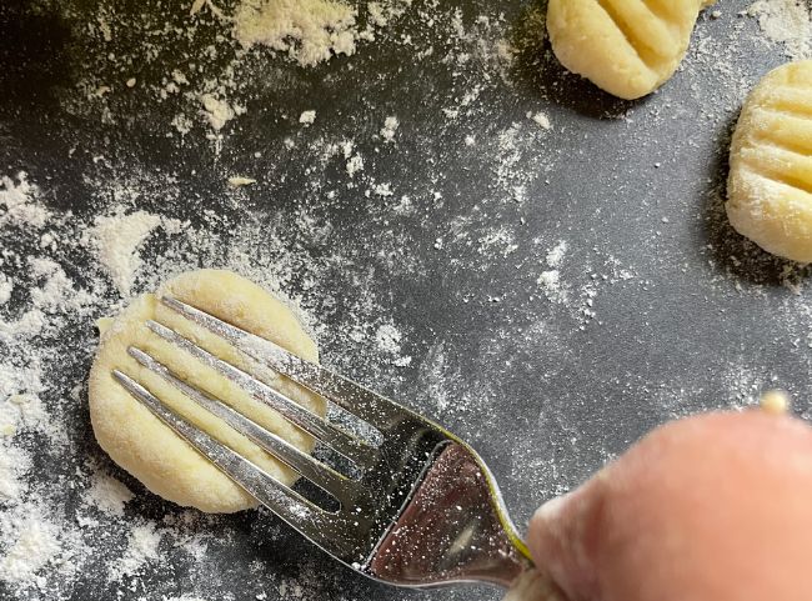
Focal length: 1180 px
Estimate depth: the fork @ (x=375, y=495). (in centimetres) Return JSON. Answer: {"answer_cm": 21.6}
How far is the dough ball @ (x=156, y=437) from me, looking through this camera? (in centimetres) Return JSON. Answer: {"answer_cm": 22.1}
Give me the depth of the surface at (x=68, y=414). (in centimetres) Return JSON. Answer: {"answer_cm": 23.1}
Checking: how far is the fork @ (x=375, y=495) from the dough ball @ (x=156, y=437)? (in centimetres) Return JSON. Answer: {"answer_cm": 4.2}
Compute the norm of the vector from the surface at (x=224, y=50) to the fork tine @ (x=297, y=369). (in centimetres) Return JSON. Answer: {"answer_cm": 6.7}
